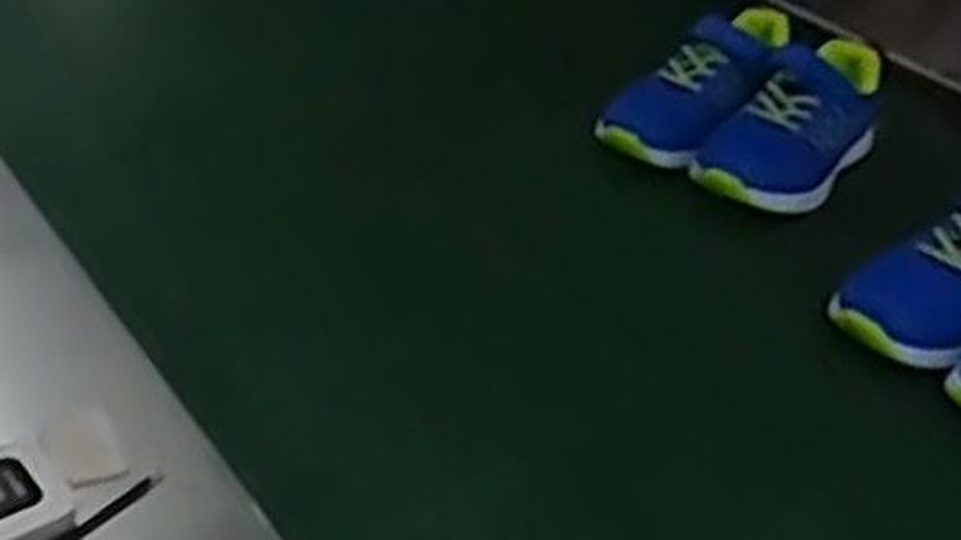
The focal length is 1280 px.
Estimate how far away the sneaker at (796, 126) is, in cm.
99.0
